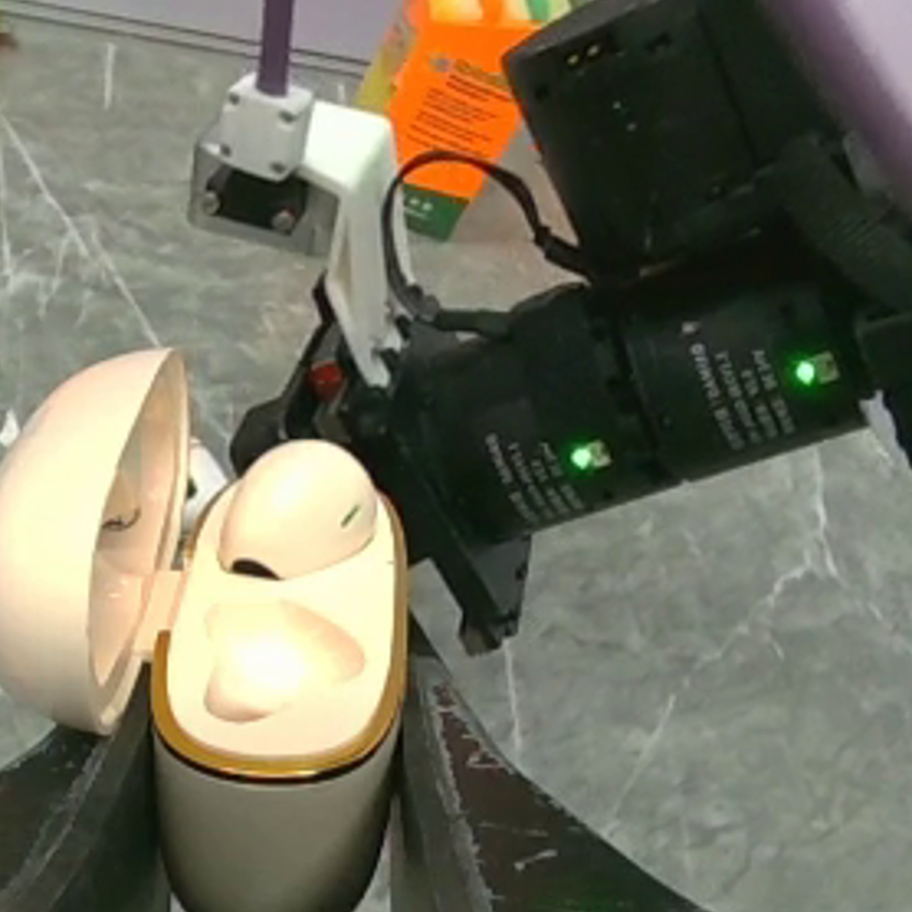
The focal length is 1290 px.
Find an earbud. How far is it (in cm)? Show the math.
Position in the image: (303, 510)
Edge pixels: (231, 508), (375, 508)
Span in the image = 375 - 231 = 144 px
Physical span ≈ 1.5 cm
Depth = focal length * physical span / span in the image = 1290 * 1.5 / 144 = 13.4 cm
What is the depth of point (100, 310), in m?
0.560
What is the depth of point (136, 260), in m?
0.592
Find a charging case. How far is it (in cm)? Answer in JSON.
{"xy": [83, 592], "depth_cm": 10.4}
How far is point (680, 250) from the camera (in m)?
0.305
